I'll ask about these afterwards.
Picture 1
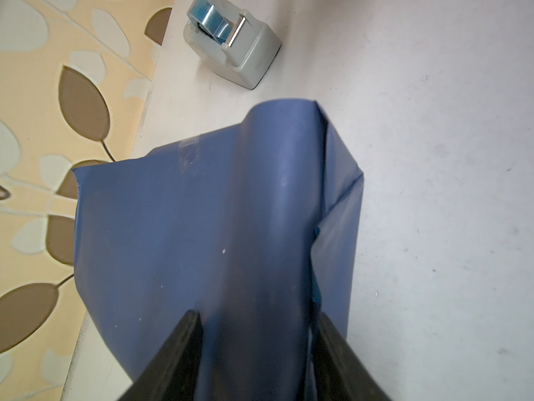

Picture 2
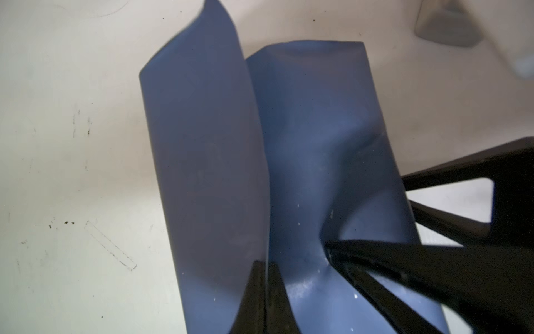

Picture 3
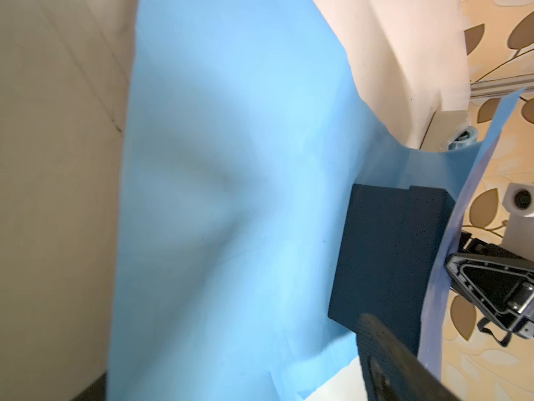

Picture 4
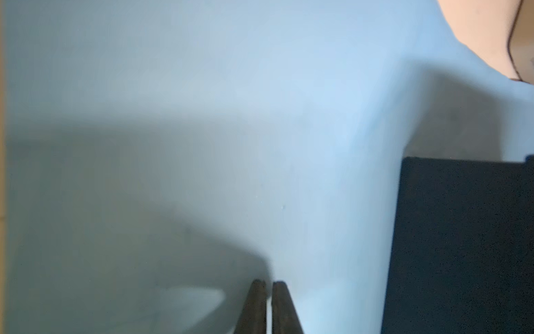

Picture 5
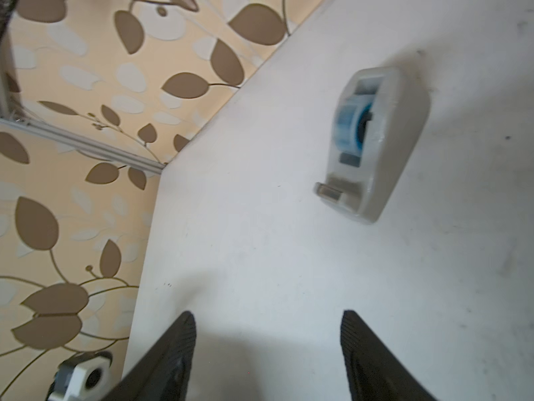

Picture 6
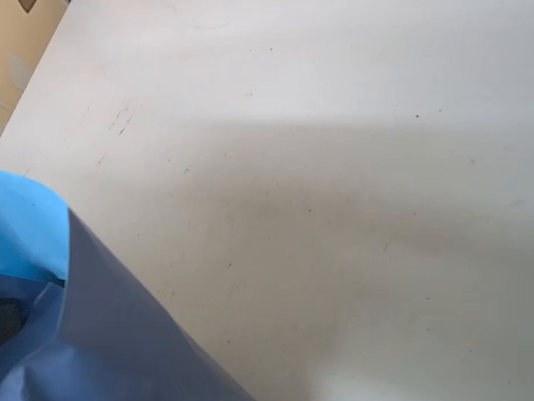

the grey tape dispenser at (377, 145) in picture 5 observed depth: 170 millimetres.
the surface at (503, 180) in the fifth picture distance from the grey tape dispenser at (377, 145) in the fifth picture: 77 millimetres.
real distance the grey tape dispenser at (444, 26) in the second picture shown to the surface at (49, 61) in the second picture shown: 460 millimetres.
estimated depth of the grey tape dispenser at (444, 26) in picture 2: 148 millimetres.
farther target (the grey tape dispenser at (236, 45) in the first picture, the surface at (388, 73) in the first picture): The grey tape dispenser at (236, 45) in the first picture.
